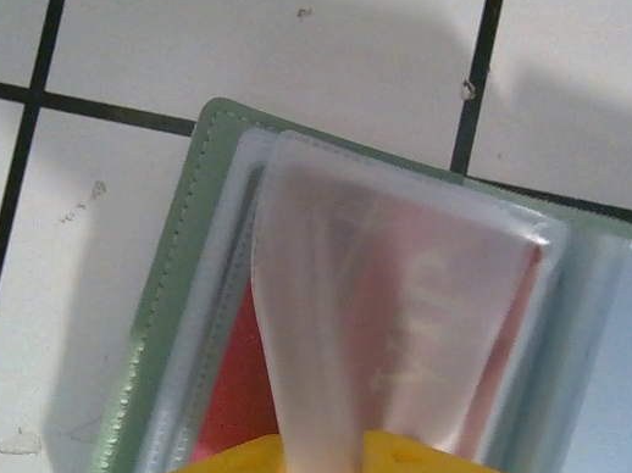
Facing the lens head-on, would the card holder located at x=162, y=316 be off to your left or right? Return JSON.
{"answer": "right"}
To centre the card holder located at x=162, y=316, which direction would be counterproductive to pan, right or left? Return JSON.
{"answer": "right"}
